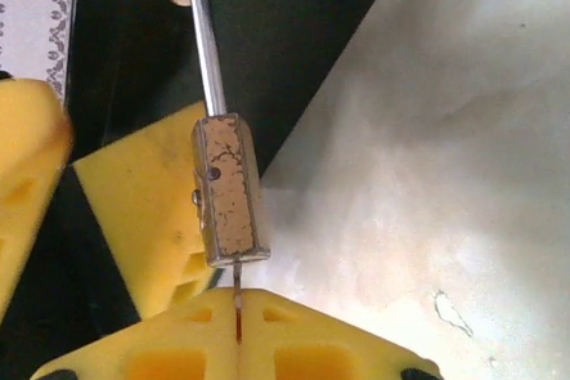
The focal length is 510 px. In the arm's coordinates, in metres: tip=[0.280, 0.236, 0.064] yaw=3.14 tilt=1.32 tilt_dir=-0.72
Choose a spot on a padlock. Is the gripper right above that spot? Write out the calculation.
Padlock: pixel (230, 190)
Going straight down, the gripper lands at: (236, 315)
Gap right in the picture ≈ 0.010 m
Gap up in the picture ≈ 0.022 m
Picture right, in the arm's axes = (cos(yaw), sin(yaw)) = (cos(3.14), sin(3.14)) = (-1.000, 0.002)
Picture up, in the arm's axes = (-sin(yaw), cos(yaw)) = (-0.002, -1.000)
Move = gap right × picture right + gap up × picture up = 0.010 × (-1.000, 0.002) + 0.022 × (-0.002, -1.000) = (-0.010, -0.022) m
Goal = tip + move = (0.280, 0.236) + (-0.010, -0.022) = (0.270, 0.214) m
Length of the move = √((-0.010)² + (-0.022)²) = 0.024 m
Lined up (within 0.02 m)? 0.024 ≥ 0.02, so no
